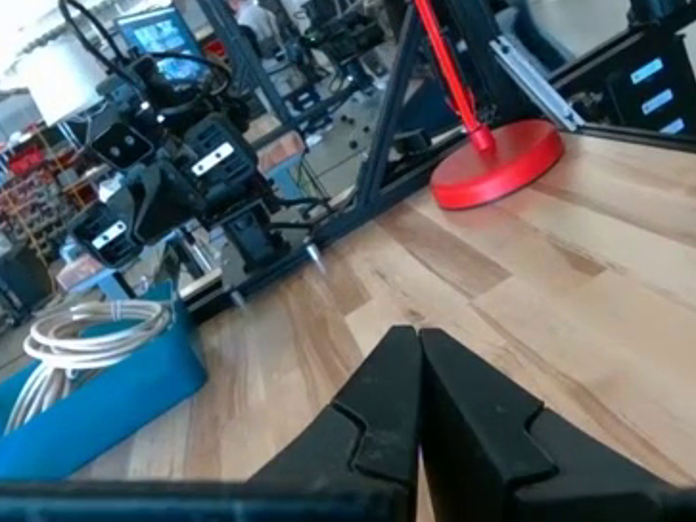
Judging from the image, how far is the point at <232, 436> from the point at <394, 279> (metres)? ~0.195 m
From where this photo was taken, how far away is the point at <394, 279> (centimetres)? ~56.4 cm
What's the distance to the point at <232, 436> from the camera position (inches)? ~18.9 in
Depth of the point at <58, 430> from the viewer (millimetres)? ~578 mm
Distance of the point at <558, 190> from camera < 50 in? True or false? true
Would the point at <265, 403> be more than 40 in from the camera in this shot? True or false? false
